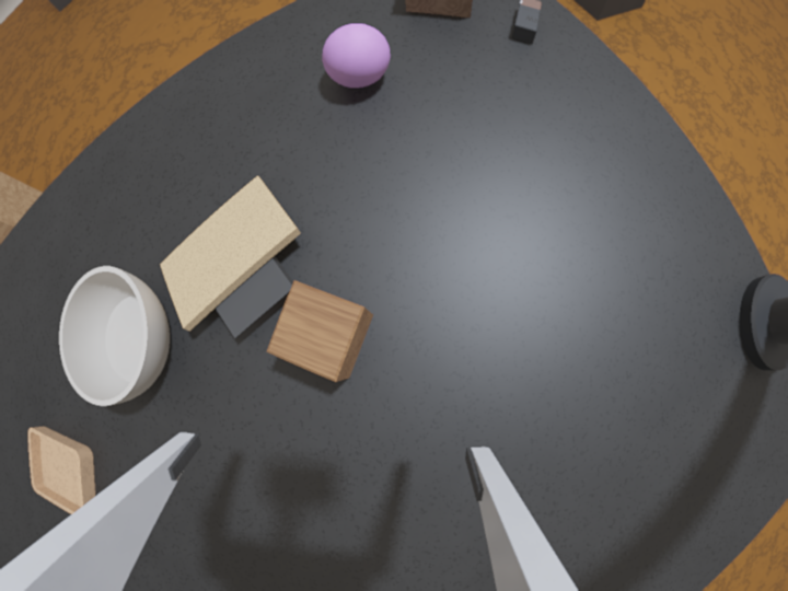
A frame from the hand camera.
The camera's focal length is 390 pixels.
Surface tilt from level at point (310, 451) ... 0°
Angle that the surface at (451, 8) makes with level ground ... 90°
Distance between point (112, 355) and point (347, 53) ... 326 millimetres
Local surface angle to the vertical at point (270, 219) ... 74°
